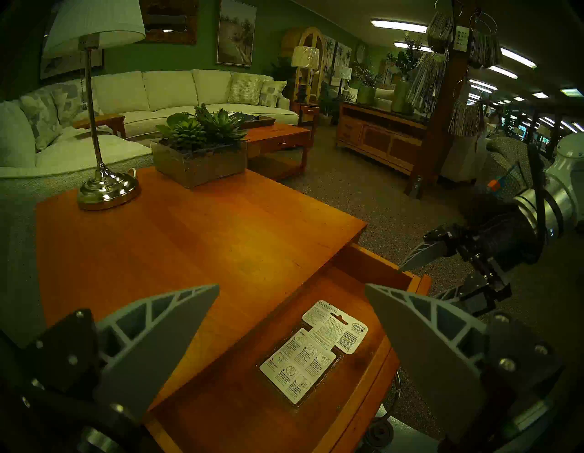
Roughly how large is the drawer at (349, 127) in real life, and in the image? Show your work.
Actual size ~ 31.8 cm
Edges: (346, 141), (352, 118)
Size in pixels = sqrt((352 - 346)**2 + (141 - 118)**2) = 24 px
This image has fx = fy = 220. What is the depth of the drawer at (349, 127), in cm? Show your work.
Depth = focal length * actual size / size in pixels = 220 * 31.8 / 24 = 291.5 cm
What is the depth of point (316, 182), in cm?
217.6
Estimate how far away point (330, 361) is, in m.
0.306
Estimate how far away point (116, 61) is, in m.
1.956
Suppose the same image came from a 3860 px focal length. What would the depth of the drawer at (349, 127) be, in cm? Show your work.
Depth = focal length * actual size / size in pixels = 3860 * 31.8 / 24 = 5114.5 cm
